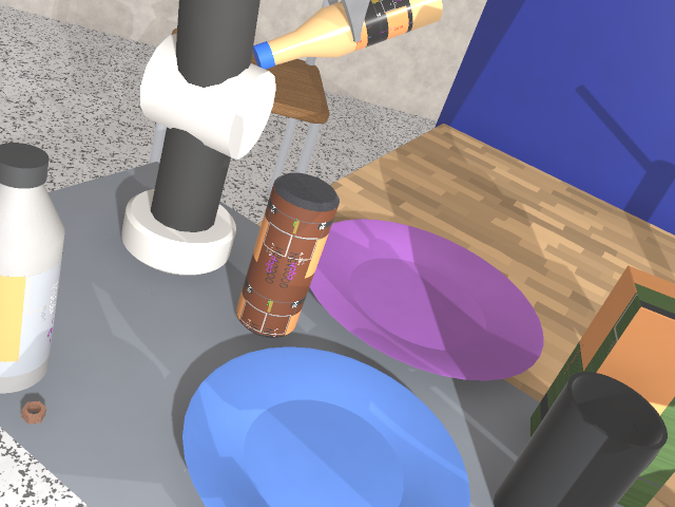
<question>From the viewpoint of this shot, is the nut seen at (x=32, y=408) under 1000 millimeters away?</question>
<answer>Yes.</answer>
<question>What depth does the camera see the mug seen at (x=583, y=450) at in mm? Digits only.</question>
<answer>434</answer>
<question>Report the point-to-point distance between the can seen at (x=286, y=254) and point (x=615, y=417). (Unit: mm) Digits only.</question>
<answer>263</answer>
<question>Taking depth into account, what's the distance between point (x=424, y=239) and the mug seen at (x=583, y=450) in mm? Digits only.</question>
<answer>382</answer>
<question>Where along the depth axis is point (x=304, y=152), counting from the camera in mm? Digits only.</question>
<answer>1824</answer>
